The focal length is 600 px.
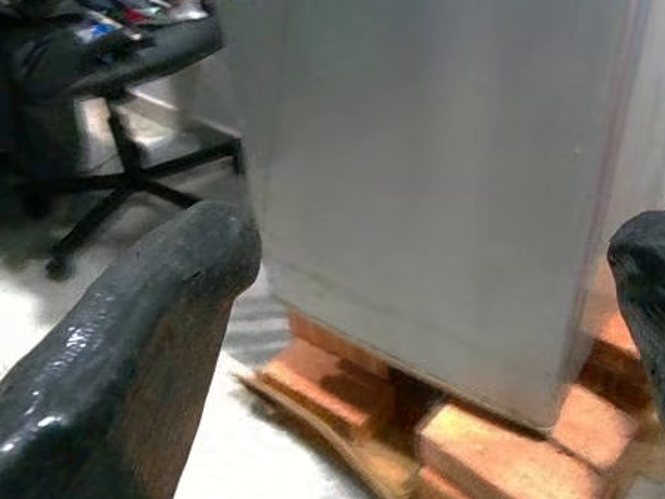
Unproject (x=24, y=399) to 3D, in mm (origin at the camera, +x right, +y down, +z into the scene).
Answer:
(-29, 14, 60)

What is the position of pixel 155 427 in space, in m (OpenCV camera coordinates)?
(-0.020, 0.020, 0.071)

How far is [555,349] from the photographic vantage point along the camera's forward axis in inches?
24.61

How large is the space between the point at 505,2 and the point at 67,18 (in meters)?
0.92

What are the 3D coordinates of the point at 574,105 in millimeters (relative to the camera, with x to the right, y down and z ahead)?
(195, -116, 462)

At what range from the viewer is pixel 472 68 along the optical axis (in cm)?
50.3

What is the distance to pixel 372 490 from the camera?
90.3cm

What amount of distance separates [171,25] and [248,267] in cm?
123.7

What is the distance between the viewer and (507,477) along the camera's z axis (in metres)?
0.70

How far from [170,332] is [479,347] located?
66.1 cm

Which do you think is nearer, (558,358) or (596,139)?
(596,139)

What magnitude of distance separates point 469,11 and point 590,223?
214mm

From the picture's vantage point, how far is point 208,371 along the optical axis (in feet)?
0.29

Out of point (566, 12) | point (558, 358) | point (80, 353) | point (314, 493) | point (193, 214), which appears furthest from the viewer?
point (314, 493)

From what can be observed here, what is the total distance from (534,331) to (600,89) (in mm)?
280

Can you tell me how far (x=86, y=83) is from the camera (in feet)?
3.60

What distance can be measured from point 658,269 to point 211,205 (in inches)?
2.67

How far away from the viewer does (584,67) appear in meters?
0.44

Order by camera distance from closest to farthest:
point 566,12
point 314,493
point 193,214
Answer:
point 193,214
point 566,12
point 314,493

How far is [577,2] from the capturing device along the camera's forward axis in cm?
41.8

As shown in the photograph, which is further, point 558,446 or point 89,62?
point 89,62

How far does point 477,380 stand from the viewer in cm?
72.9

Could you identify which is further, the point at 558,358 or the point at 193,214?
the point at 558,358
